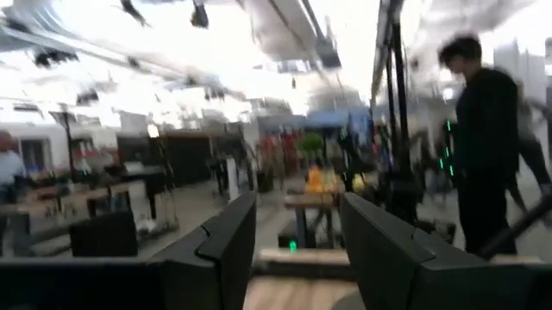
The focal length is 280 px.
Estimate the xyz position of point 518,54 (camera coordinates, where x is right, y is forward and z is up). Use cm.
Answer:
(312.3, 357.6, 133.2)

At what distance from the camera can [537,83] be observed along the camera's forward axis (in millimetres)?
3352

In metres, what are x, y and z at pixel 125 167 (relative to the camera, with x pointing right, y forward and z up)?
(-2.158, 3.935, -0.144)

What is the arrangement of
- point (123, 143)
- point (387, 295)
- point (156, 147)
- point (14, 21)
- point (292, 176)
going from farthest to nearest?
point (292, 176) > point (156, 147) > point (123, 143) > point (14, 21) > point (387, 295)

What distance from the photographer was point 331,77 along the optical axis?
5.470 m

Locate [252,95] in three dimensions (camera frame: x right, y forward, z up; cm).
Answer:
(-52.3, 574.7, 128.1)

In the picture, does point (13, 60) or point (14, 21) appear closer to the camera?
point (14, 21)

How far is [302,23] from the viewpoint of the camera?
4125 millimetres

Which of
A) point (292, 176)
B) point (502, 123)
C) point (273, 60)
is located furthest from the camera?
point (292, 176)

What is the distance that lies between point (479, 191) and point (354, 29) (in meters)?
3.367

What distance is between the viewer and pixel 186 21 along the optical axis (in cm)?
373.8

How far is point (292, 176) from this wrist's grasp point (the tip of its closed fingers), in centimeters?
566.3

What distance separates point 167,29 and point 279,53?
6.229 ft

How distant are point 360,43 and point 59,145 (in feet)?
15.673

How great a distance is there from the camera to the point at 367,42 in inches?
174.87

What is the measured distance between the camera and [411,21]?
4020 millimetres

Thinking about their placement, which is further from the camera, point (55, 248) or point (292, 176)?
point (292, 176)

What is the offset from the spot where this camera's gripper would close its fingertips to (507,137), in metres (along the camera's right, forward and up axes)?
(1.170, 1.306, 0.122)

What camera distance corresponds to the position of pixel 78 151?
13.308 feet

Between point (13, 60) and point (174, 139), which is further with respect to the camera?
point (174, 139)

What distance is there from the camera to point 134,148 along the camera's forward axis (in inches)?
160.02

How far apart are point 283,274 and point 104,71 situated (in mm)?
5155

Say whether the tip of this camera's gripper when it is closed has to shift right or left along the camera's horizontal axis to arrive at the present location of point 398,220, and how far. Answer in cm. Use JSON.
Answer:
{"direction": "right", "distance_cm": 2.5}

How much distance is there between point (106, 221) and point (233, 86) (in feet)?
11.797

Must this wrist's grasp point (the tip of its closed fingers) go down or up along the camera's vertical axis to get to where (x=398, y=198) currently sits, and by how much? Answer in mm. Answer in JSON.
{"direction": "down", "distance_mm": 56}

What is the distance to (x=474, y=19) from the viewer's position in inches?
153.46

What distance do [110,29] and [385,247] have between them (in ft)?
14.128
